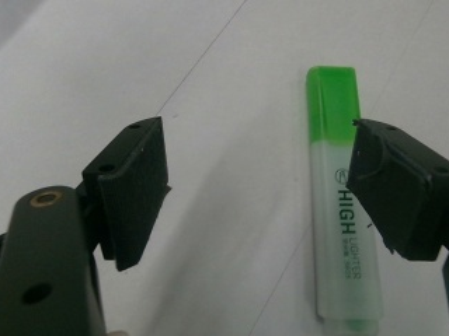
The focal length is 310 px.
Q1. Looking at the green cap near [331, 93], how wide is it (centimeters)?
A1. Approx. 2.3 cm.

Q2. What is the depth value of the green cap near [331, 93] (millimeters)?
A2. Approx. 145 mm.

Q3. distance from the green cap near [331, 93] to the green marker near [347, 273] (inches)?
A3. Approx. 3.2 in.

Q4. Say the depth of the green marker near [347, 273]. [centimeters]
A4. Approx. 12.3 cm.

